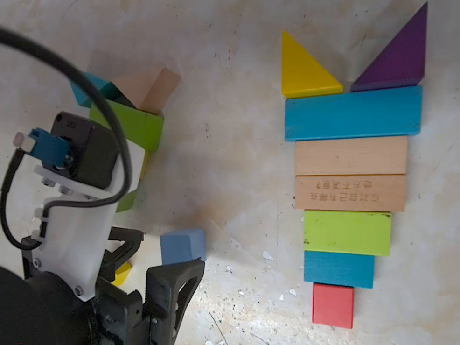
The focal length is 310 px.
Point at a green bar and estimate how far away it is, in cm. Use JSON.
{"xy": [346, 233], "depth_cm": 23.5}
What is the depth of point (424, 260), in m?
0.23
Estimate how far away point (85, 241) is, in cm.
17.9
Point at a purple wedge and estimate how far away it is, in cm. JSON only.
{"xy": [398, 53], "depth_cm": 19.9}
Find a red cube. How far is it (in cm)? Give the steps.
Pixel: (333, 305)
Endpoints: (312, 304), (353, 307)
Apparent size = √((353 - 312)² + (307 - 304)²) = 41 px
Physical size ≈ 3.0 cm
Depth = focal length × physical size / apparent size = 310 × 3.0 / 41 = 22.7 cm
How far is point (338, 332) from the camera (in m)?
0.26
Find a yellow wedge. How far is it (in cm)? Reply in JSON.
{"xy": [305, 68], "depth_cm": 22.0}
